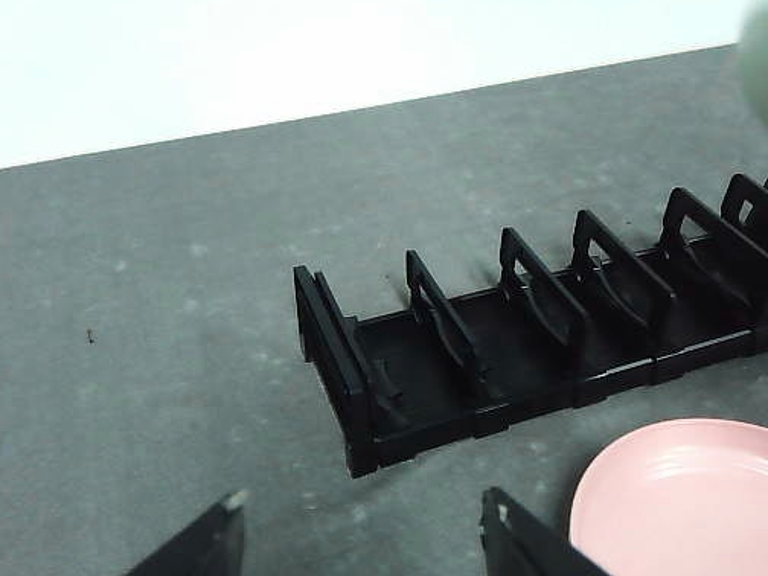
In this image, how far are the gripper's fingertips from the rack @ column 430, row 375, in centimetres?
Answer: roughly 36.2cm
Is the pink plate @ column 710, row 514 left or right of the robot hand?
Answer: right
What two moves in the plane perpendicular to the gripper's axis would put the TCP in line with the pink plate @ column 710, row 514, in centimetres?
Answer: right 19.6cm, then down 15.8cm
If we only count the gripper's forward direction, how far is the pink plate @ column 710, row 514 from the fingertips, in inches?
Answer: roughly 9.2in
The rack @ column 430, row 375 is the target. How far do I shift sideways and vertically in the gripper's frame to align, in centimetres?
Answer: right 4.4cm, then down 11.7cm
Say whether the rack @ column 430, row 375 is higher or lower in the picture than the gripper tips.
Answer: higher
